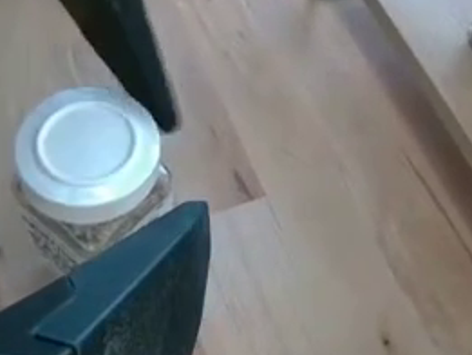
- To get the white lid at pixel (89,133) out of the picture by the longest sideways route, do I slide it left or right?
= right
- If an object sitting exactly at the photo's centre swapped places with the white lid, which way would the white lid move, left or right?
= right
